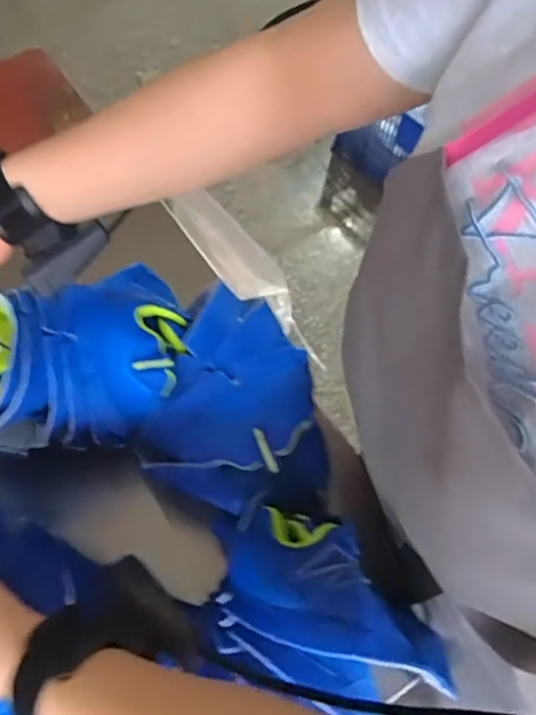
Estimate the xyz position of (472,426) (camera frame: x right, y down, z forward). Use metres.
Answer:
(0.063, 0.020, 0.195)

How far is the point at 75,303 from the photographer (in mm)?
493

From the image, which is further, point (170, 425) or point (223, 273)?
point (223, 273)

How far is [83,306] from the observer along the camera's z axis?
49.3 cm

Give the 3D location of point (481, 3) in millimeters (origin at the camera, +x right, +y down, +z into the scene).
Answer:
(93, -158, 252)

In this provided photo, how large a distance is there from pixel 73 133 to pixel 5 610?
28.7cm

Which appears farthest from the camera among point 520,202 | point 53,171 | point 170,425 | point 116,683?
point 170,425

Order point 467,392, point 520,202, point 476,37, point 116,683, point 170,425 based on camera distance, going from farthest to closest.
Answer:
point 170,425
point 116,683
point 476,37
point 520,202
point 467,392

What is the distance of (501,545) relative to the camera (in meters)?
0.204

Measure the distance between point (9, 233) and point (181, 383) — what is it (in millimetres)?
172

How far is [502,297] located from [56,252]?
1.009ft

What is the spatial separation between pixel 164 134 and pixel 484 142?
0.199 metres

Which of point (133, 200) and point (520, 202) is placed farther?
point (133, 200)

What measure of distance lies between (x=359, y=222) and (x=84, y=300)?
1329 mm

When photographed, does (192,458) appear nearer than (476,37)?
No

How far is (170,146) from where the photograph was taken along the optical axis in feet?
1.156

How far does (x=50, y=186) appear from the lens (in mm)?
364

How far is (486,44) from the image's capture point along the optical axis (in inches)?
9.71

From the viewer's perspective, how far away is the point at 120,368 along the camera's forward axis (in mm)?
454

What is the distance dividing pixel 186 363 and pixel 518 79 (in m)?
0.308

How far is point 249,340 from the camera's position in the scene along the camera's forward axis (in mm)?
455

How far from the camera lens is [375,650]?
0.366 m

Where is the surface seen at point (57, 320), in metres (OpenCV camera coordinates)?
(-0.185, -0.033, 0.483)
